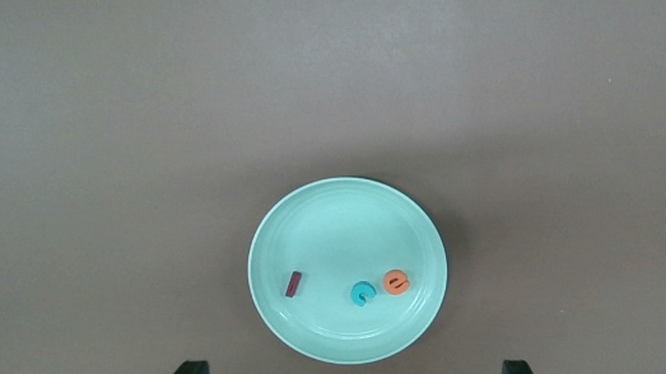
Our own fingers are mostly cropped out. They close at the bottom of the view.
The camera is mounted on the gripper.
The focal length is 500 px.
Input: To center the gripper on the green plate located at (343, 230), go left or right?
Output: left
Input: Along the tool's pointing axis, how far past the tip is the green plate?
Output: 33.6 centimeters
